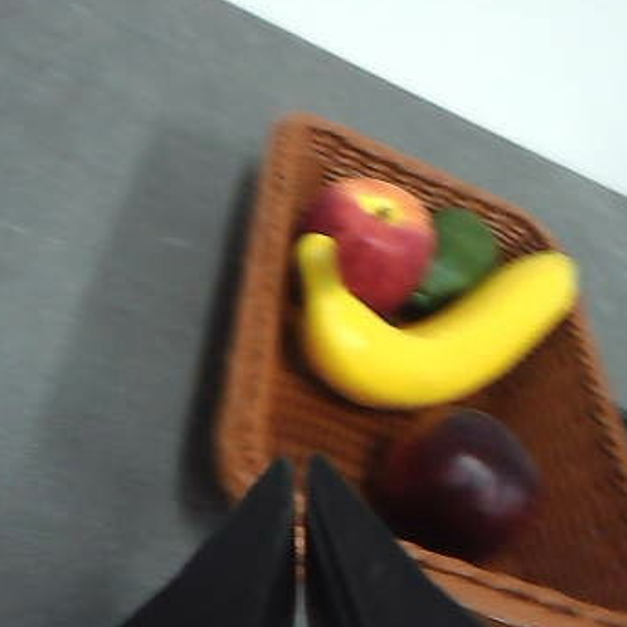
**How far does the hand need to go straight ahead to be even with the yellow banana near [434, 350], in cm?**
24.4 cm forward.

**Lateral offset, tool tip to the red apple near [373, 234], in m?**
Should be 0.034 m to the right.

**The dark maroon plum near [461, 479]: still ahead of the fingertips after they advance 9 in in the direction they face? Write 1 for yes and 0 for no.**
0

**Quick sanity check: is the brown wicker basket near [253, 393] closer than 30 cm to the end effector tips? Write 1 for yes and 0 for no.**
1

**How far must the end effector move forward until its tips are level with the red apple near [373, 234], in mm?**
272 mm forward.

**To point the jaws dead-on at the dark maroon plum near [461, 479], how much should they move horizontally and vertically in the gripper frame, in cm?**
The in-plane displacement from the gripper axis to the dark maroon plum near [461, 479] amounts to 6.1 cm to the right and 11.1 cm down.

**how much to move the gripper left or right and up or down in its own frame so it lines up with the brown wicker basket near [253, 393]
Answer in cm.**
The gripper should go 1.8 cm to the left and 6.9 cm down.

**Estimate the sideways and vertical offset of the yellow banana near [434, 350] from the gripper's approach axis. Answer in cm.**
Aligning the claw with the yellow banana near [434, 350] in the tool frame takes 6.1 cm to the right and 9.3 cm down.

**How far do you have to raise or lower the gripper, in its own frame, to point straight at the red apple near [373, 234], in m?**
For the arm to point straight at the red apple near [373, 234], its up/down shift in gripper coordinates is 0.046 m down.

